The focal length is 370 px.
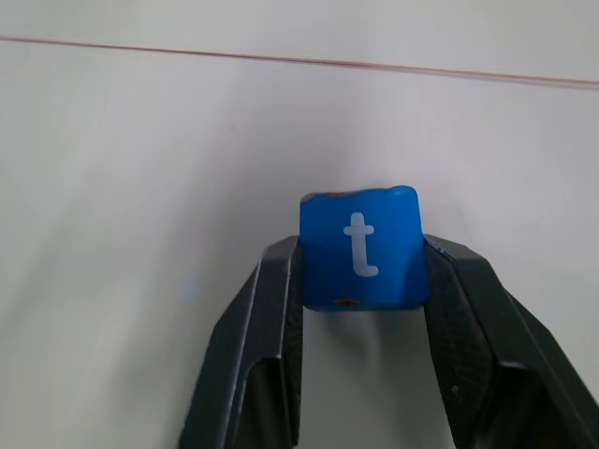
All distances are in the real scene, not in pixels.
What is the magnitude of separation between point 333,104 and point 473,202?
0.061 meters

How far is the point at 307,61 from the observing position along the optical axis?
5.81 inches

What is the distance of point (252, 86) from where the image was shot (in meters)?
0.146

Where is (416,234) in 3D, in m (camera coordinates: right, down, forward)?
(0.031, 0.003, 0.092)

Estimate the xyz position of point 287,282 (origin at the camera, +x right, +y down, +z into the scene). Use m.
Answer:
(-0.001, 0.012, 0.075)

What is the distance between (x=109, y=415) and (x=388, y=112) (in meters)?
0.127

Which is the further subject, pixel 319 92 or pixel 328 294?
pixel 319 92

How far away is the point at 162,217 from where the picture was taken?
4.79 inches

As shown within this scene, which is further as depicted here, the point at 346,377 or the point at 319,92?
the point at 319,92

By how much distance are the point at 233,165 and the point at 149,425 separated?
0.082 meters

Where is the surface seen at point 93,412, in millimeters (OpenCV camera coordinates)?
(-53, 50, 96)

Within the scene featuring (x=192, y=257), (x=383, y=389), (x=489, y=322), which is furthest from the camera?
(x=192, y=257)

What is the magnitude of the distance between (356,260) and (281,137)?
2.35 inches

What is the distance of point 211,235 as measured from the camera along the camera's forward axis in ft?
0.382

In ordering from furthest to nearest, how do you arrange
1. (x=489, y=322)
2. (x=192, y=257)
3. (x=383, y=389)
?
(x=192, y=257)
(x=383, y=389)
(x=489, y=322)

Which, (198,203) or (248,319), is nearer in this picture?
(248,319)

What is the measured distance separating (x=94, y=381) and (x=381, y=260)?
0.084 metres

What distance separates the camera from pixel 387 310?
0.298 feet

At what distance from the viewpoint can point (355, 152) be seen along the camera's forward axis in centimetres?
12.5

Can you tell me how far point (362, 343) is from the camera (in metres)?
0.093

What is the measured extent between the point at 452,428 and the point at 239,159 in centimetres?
10.0

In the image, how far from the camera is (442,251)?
0.083 m

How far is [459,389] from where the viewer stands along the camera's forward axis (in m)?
0.069
